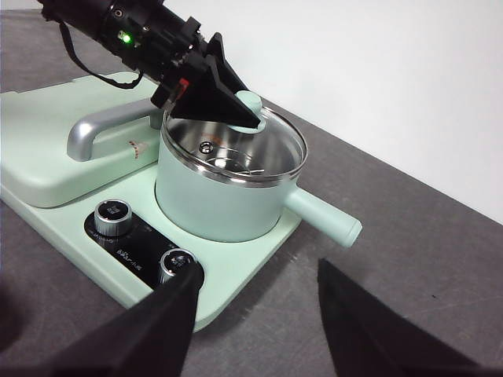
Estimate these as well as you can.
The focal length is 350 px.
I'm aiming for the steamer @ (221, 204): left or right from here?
left

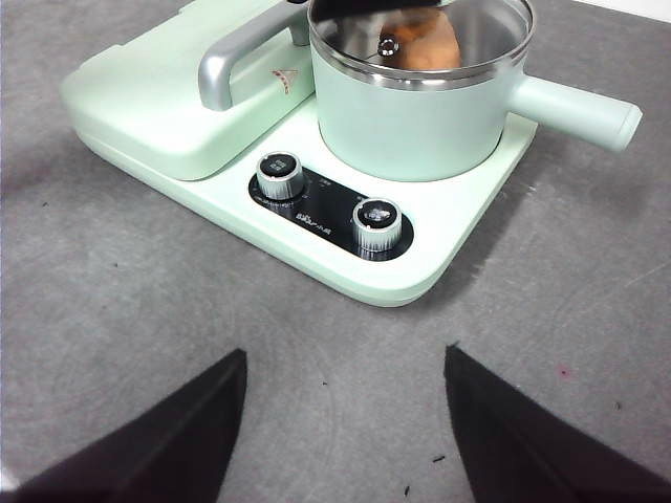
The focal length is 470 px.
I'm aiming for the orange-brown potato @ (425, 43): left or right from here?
right

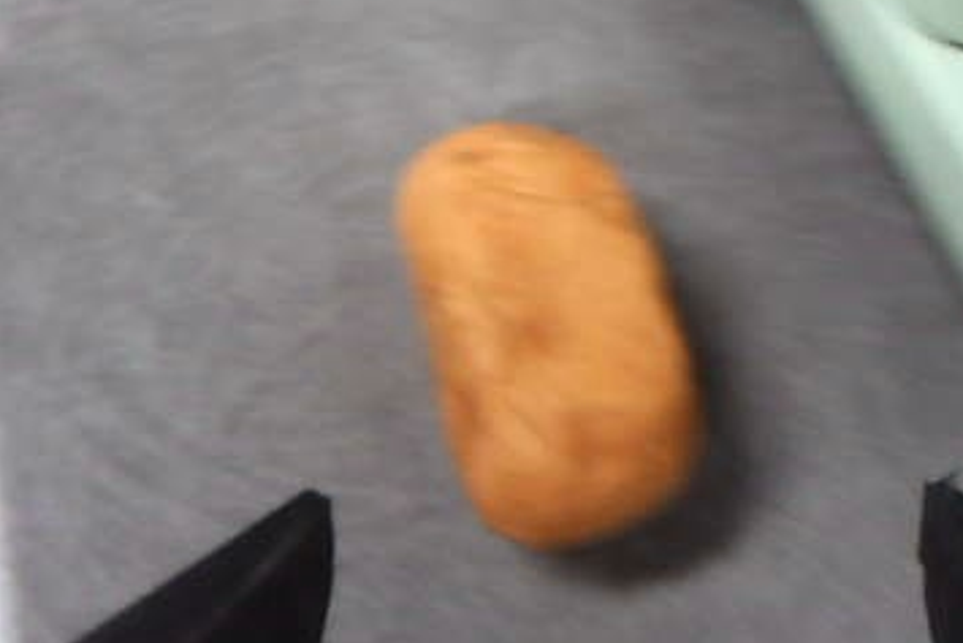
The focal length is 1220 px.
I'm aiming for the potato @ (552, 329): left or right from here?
left

